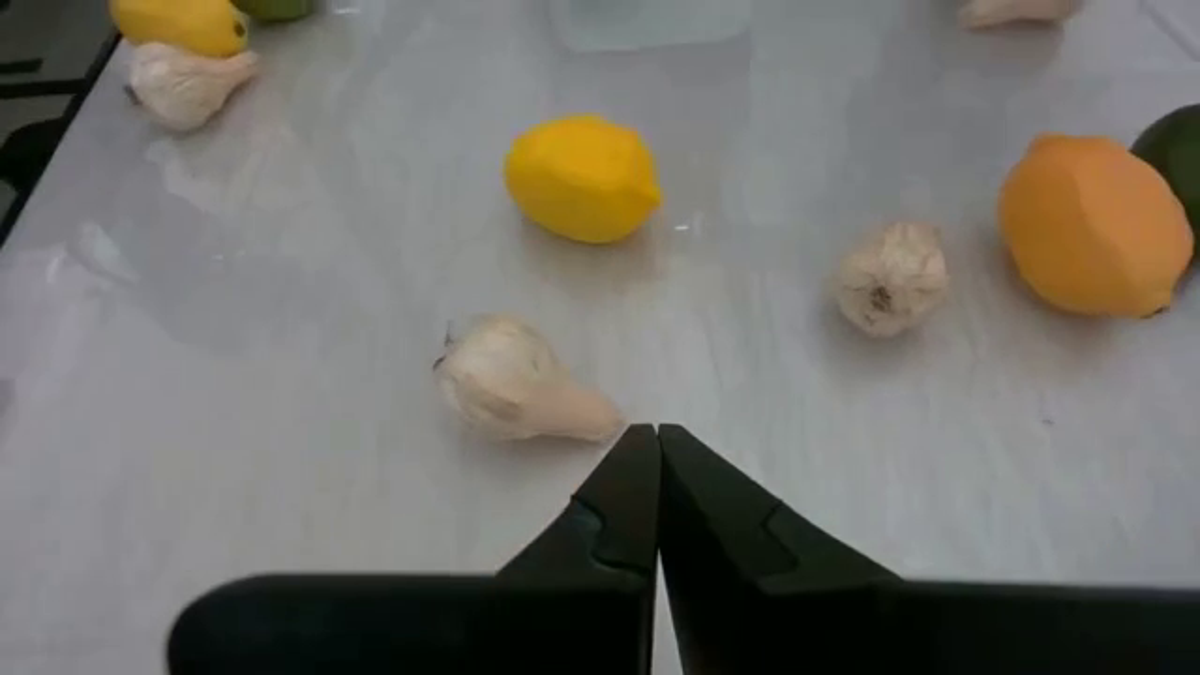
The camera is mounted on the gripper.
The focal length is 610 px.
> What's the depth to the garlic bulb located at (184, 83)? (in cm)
Estimated at 30.3 cm.
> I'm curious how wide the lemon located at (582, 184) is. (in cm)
Around 6.0 cm across.
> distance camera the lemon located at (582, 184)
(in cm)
Maybe 23.9 cm.
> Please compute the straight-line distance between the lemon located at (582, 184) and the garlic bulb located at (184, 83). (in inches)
Around 8.7 in, point to point.
